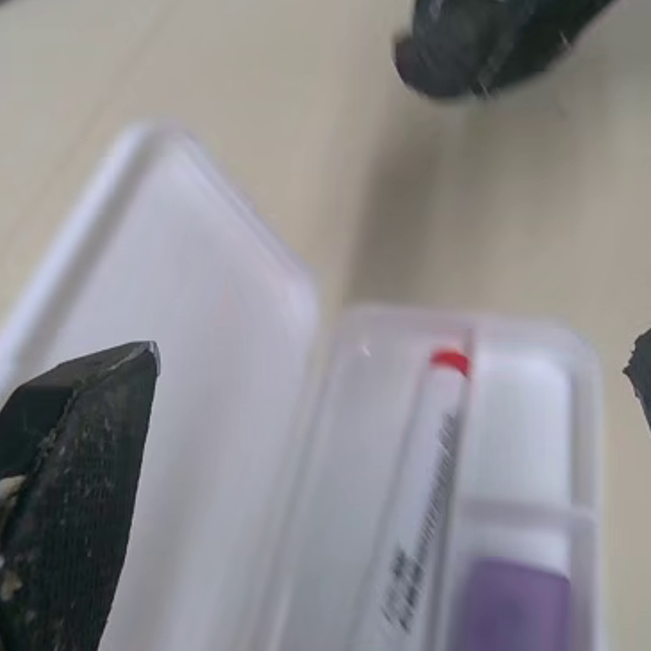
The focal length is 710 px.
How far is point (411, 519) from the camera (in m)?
0.208
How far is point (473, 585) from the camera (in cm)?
19.4
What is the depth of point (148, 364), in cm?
10.2
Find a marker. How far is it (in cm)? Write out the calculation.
Pixel: (411, 523)
Edges: (382, 534), (435, 549)
Apparent span = √((435 - 382)² + (549 - 534)²) = 55 px
Real span ≈ 1.6 cm
Depth = focal length × real span / apparent span = 710 × 1.6 / 55 = 20.7 cm
